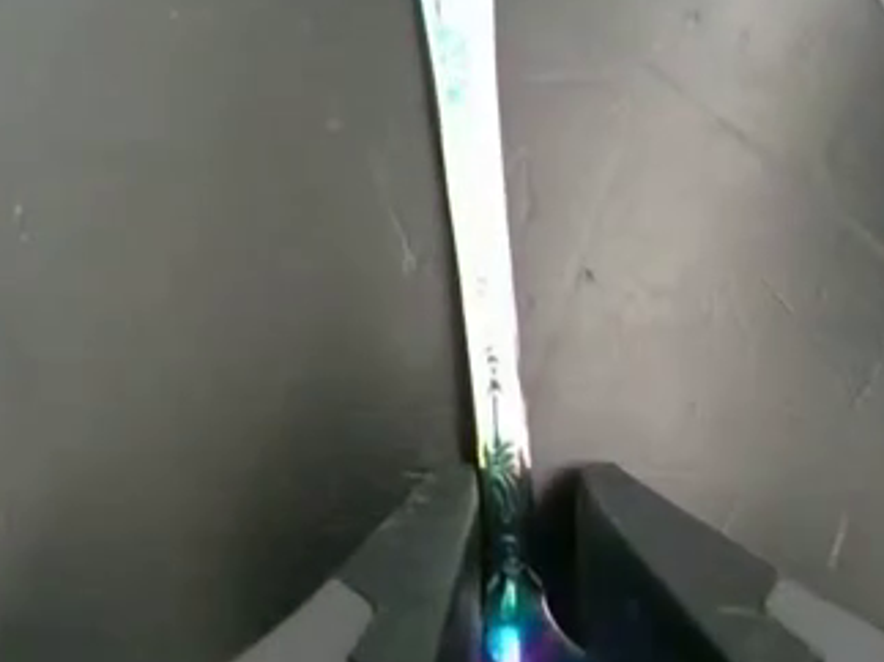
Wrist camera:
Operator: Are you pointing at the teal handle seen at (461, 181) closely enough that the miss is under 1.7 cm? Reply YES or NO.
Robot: NO
